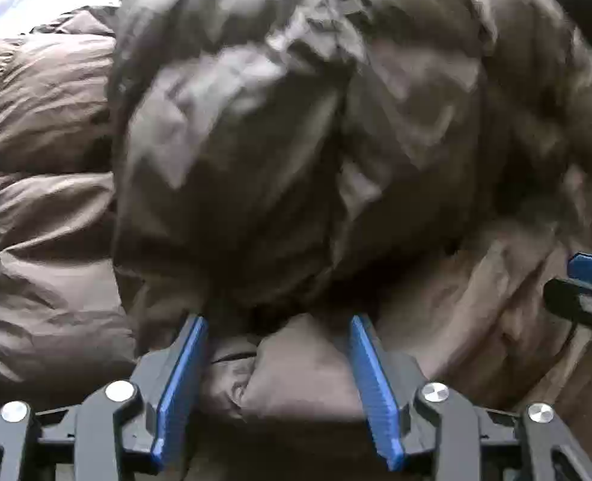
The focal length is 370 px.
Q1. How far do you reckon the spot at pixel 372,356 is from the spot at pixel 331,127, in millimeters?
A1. I get 68mm.

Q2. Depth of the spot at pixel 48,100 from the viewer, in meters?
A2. Looks like 0.157m.

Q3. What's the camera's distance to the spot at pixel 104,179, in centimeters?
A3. Around 16.8cm.

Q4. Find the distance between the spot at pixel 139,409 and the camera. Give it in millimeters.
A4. I'd say 69mm.

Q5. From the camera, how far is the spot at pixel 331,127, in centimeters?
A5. Around 11.0cm.

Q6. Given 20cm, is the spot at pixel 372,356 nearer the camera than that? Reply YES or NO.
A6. YES

